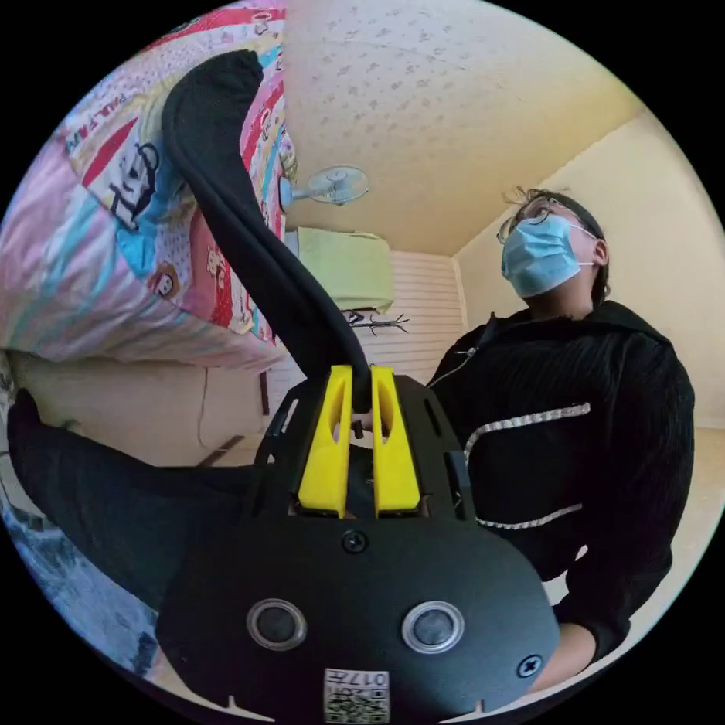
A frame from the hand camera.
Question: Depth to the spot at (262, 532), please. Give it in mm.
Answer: 44 mm or so.

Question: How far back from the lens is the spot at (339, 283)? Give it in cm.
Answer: About 231.3 cm.

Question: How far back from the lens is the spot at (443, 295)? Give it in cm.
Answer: About 294.7 cm.

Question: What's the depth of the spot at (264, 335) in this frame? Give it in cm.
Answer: About 86.5 cm from the camera.

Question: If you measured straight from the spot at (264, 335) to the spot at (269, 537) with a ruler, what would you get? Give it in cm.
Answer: It comes to 92.2 cm.

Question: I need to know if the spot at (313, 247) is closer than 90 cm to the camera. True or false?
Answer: False.

